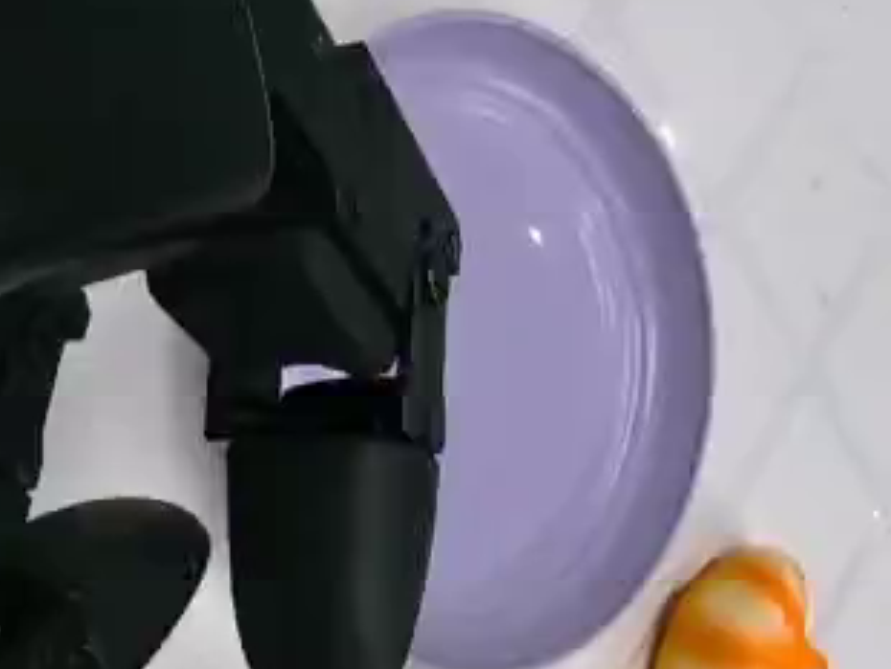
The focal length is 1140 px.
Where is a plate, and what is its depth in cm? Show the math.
Location: (579, 314)
Edge pixels: (530, 25), (574, 650)
Span in the image = √((574 - 530)² + (650 - 25)²) = 627 px
Physical span ≈ 19.7 cm
Distance = focal length × physical span / span in the image = 1140 × 19.7 / 627 = 35.8 cm
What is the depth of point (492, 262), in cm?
36.4
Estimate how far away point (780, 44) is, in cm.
45.5
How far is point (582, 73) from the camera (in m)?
0.358
